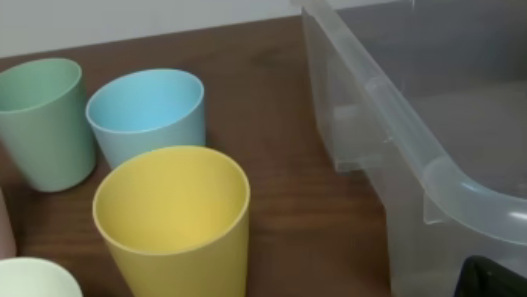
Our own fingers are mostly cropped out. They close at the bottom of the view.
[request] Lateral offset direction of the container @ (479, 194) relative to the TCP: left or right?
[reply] Right
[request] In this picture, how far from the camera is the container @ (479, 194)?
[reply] 154 mm
